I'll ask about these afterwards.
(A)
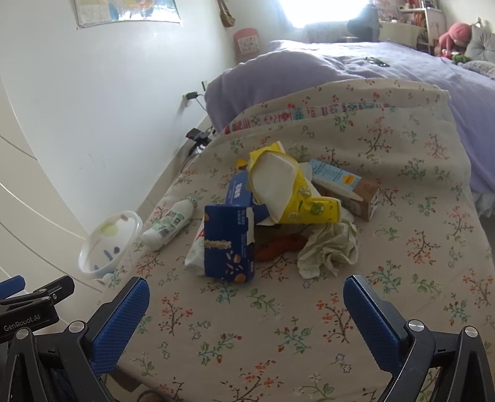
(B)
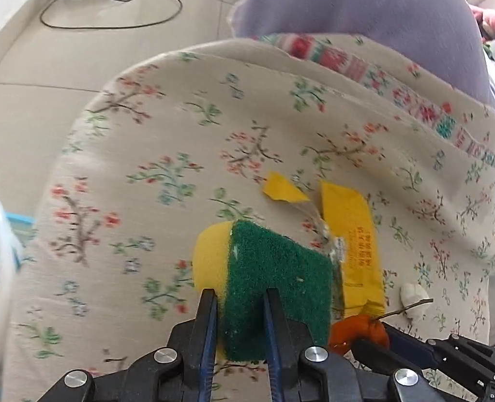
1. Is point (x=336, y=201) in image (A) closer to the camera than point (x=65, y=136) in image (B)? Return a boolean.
true
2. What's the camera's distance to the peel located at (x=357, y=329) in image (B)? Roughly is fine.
approx. 0.19 m
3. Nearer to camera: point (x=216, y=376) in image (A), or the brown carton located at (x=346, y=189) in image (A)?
point (x=216, y=376) in image (A)
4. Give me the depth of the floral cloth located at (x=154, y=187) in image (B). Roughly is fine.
approx. 0.19 m
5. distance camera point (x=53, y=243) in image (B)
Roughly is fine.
approx. 0.15 m
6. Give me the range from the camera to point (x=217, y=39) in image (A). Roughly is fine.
approx. 1.65 m
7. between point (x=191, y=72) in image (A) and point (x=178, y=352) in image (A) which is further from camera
point (x=191, y=72) in image (A)
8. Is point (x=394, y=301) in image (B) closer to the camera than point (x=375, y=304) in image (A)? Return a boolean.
false
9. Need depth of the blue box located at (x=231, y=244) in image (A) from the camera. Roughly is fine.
approx. 0.21 m
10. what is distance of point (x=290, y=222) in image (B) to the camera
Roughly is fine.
approx. 0.22 m
